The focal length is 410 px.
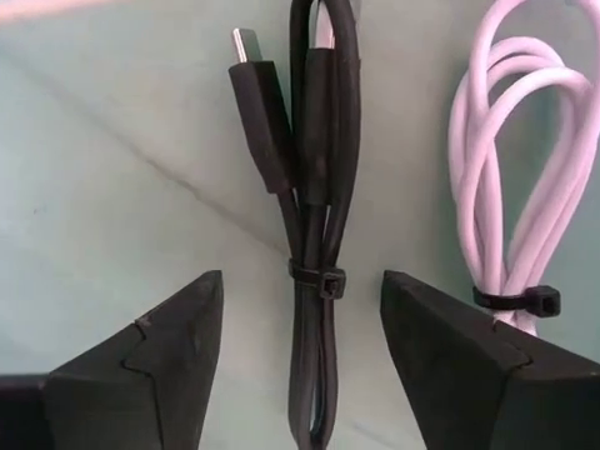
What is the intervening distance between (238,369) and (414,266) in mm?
58

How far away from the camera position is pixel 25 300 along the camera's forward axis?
0.111m

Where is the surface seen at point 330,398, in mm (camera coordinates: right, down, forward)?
(8, 46, 109)

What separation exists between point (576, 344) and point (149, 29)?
13.8cm

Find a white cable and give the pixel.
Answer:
(536, 164)

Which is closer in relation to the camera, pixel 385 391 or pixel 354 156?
pixel 354 156

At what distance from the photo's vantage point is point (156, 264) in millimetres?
108

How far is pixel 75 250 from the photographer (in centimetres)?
10.7

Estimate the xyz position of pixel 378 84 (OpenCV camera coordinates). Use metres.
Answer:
(0.018, -0.033, 0.096)

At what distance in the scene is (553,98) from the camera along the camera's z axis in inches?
3.81

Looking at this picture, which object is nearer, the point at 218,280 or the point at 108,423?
the point at 108,423

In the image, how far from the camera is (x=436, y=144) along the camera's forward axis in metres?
0.100

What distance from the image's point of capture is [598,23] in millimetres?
80

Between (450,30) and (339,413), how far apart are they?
0.348 feet

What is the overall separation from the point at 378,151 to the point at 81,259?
84 millimetres

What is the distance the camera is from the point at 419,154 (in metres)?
0.101

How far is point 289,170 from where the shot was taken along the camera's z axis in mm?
92

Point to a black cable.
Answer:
(305,188)
